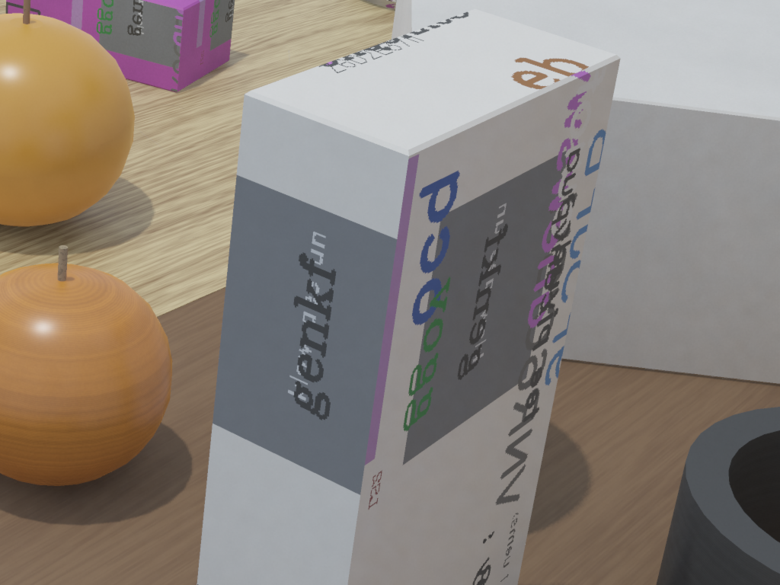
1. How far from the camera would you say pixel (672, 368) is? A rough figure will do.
About 63 cm.
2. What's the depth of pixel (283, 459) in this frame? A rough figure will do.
About 38 cm.
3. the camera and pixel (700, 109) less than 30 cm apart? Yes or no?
No.
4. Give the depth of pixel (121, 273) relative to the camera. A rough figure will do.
About 64 cm.
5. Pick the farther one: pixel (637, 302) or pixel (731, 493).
Pixel (637, 302).
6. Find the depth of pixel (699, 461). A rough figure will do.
About 48 cm.
